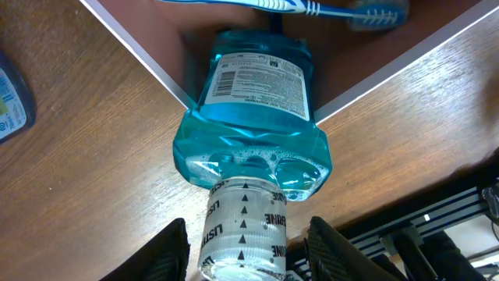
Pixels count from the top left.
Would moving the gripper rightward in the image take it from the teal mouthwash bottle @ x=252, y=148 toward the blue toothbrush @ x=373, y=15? Yes
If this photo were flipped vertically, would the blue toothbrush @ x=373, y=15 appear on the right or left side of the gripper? Right
